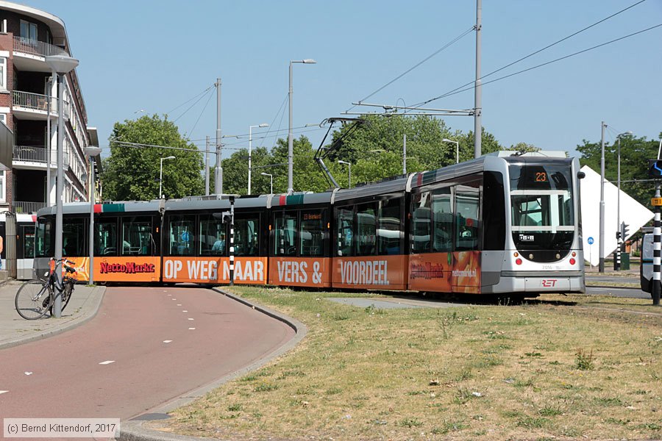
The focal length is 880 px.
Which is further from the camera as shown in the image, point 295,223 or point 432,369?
point 295,223

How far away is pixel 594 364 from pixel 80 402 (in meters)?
5.35

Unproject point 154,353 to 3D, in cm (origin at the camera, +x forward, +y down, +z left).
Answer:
(1323, 200, 264)

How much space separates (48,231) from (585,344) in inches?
1199

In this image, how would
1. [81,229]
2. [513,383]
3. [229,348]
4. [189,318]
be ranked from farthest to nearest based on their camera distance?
1. [81,229]
2. [189,318]
3. [229,348]
4. [513,383]

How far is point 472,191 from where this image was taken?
20.4 meters

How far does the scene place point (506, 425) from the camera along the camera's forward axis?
6.80 metres

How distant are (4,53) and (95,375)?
47576 mm

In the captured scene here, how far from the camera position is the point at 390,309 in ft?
58.4

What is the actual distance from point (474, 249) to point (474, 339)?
28.3 feet

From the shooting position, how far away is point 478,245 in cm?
1995

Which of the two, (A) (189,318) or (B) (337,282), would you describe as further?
(B) (337,282)

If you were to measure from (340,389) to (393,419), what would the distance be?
149 cm

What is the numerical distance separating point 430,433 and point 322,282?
21496 mm

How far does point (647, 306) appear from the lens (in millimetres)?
17969

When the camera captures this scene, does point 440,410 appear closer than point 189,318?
Yes

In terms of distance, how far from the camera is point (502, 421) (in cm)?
693

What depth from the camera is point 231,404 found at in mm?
8133

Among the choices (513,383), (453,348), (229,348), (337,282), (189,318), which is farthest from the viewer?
(337,282)

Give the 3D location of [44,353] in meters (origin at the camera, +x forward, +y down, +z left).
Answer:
(13.09, 1.98, 4.25)

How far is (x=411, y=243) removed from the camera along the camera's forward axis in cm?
2345

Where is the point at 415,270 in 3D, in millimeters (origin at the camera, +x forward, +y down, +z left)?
(23094, 1320, -2226)

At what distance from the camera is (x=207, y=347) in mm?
14078
